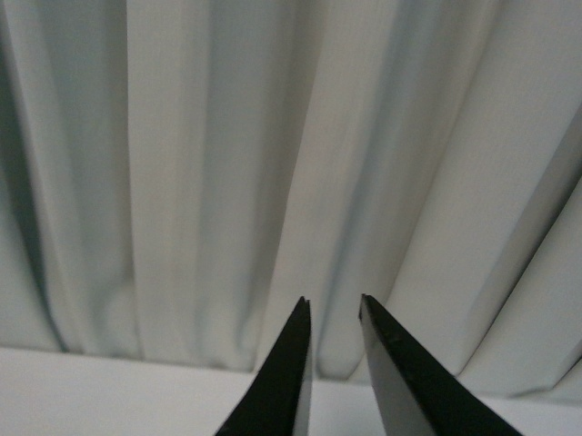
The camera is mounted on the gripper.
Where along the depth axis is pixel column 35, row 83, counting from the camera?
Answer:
0.263 m
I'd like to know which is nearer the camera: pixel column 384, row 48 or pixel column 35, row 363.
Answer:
pixel column 384, row 48
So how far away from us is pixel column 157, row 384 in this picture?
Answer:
0.408 m
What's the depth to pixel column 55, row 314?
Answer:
0.426 m
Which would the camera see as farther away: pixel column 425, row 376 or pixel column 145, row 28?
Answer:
pixel column 145, row 28
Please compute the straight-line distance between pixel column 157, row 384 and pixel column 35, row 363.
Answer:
0.131 m
